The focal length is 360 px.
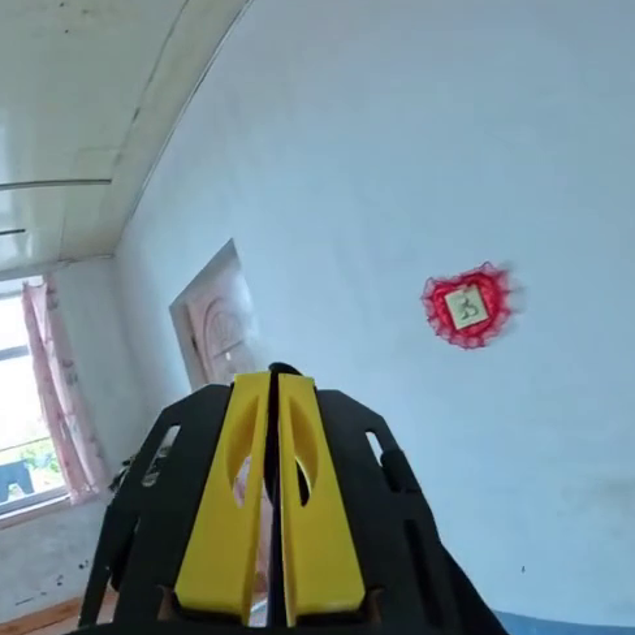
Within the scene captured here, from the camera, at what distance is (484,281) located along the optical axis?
1.025 meters

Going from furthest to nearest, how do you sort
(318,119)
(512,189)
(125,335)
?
(125,335), (318,119), (512,189)

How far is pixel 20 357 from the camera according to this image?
2744mm

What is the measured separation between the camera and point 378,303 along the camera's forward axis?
4.275 ft

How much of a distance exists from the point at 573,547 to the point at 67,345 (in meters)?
3.753

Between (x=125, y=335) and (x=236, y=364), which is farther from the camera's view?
(x=125, y=335)

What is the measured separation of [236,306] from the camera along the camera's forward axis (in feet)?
6.724

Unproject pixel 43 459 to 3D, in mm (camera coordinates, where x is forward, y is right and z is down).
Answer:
(2563, -2522, 1230)

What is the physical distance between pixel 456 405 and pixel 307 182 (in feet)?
3.311

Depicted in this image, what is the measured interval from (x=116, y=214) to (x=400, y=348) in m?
2.674

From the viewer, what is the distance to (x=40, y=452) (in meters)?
2.573

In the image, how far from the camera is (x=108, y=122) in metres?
1.829

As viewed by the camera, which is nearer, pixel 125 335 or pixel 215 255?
pixel 215 255

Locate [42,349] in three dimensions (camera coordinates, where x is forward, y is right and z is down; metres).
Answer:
(2.728, -2.501, 0.198)

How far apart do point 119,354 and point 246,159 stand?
2394mm

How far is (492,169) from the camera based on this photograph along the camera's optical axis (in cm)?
96.0

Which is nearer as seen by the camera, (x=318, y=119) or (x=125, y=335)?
(x=318, y=119)

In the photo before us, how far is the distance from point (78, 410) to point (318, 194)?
2801 millimetres

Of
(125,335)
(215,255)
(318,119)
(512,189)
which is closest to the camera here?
(512,189)

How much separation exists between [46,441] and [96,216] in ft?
6.902

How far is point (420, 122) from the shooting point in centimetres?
108.5

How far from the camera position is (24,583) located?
6.291ft

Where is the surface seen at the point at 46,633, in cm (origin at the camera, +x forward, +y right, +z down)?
(176.0, -231.9, 264.7)
